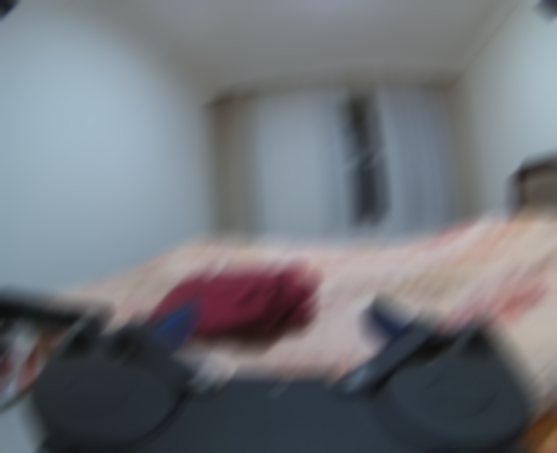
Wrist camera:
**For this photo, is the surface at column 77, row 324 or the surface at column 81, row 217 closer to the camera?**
the surface at column 77, row 324

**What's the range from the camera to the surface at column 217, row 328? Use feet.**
1.0 feet

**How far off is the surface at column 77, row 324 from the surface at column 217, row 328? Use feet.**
0.8 feet

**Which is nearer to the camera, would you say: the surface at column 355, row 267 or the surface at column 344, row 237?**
the surface at column 355, row 267

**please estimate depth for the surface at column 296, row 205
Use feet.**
9.7 feet

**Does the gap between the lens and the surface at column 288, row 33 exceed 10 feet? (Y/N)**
N

